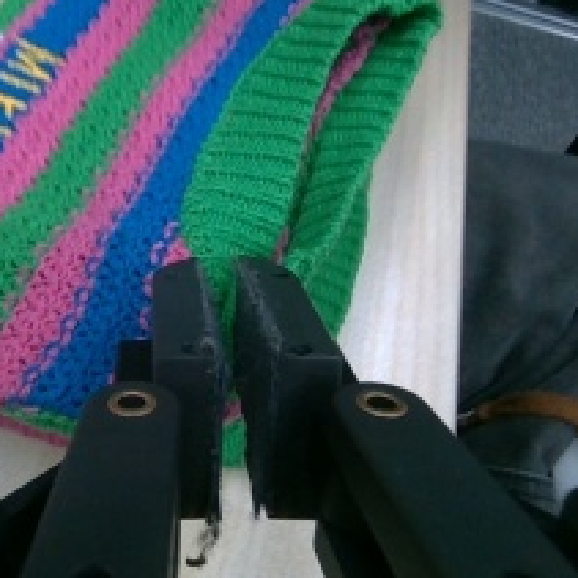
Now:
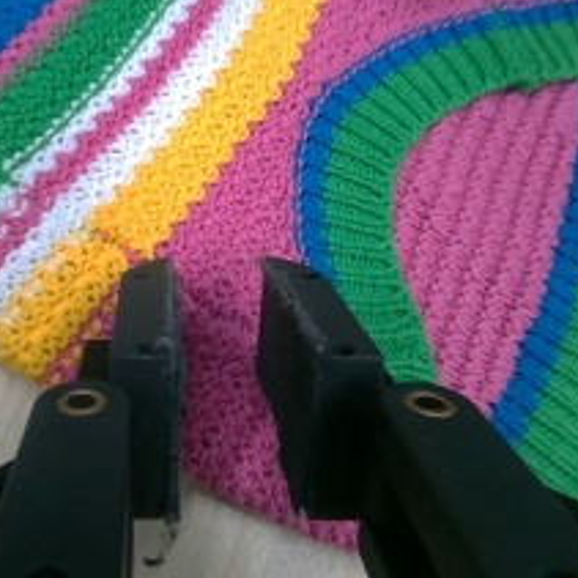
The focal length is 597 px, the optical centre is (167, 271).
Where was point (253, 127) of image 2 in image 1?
[39, 171]
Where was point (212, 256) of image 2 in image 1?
hidden
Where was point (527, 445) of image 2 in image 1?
hidden
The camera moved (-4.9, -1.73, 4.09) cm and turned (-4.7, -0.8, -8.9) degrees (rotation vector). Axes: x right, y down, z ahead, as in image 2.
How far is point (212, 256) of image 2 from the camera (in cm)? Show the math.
In image 1: hidden, so can't triangulate
Depth by eye ≈ 10.7 cm
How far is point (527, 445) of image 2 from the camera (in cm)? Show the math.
In image 1: hidden, so can't triangulate
Depth by eye ≈ 12.0 cm
